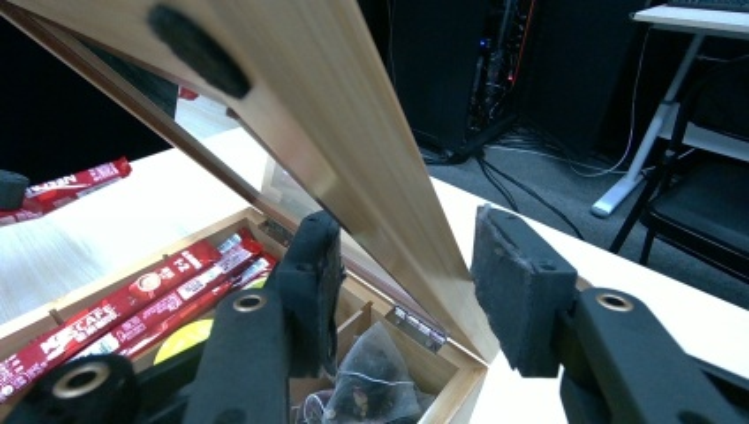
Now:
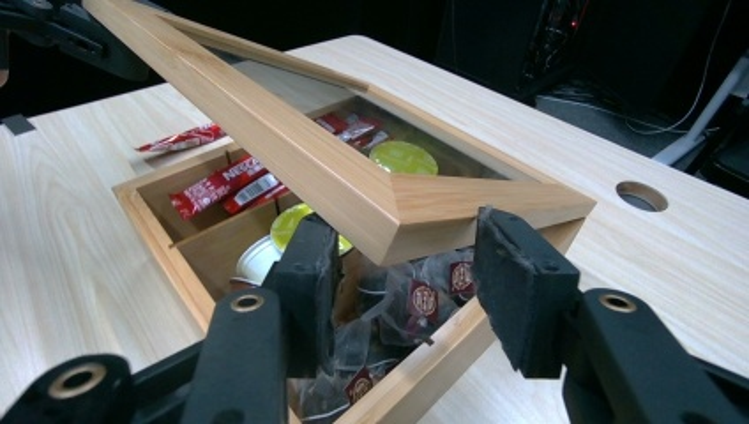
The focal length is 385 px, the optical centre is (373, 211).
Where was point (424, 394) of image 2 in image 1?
out of view
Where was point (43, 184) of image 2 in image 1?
out of view
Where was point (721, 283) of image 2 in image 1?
hidden
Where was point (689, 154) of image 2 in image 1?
[632, 194]
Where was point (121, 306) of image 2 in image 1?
out of view
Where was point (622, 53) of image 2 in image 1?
[557, 103]
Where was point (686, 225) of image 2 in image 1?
hidden
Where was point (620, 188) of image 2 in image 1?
hidden
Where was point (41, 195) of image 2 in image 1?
out of view
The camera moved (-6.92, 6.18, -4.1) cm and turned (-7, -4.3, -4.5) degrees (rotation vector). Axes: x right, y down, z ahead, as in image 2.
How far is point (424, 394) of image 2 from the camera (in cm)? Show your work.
In image 1: out of view, so can't triangulate
Depth ≈ 20.3 cm
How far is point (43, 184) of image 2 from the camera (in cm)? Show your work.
In image 1: out of view, so can't triangulate
Depth ≈ 36.9 cm
